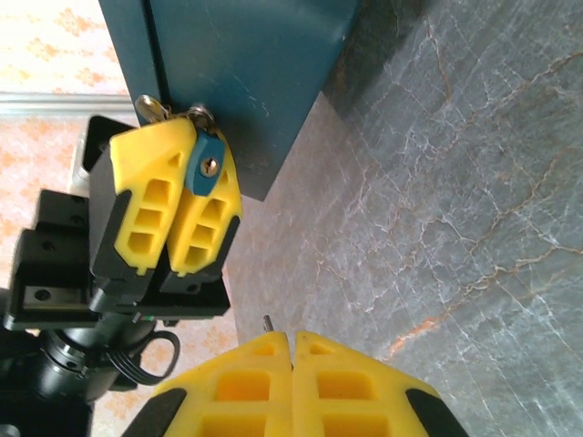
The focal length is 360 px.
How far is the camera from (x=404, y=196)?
0.19 m

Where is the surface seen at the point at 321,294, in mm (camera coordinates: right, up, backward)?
(22, -68, -307)

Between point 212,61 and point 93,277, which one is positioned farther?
point 93,277

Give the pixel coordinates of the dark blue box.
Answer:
[246, 63]

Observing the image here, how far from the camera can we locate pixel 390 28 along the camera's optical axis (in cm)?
18.9

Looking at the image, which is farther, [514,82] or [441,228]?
[441,228]

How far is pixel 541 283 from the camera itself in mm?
128

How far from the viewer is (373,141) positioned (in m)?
0.21

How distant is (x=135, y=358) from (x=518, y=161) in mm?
221

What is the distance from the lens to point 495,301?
147mm

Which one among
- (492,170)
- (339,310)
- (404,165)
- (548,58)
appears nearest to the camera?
(548,58)

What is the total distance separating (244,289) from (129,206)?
47.0 centimetres

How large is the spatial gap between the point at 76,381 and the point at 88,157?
128 mm

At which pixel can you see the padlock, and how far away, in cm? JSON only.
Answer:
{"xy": [208, 166], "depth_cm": 14.7}

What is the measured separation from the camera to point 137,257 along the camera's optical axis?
148 mm

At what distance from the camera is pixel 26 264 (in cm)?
15.4

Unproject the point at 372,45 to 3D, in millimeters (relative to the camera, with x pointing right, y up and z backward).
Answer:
(45, 99, -206)

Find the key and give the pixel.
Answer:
[268, 321]

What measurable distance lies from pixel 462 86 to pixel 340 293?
0.567ft

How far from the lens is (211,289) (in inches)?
7.56
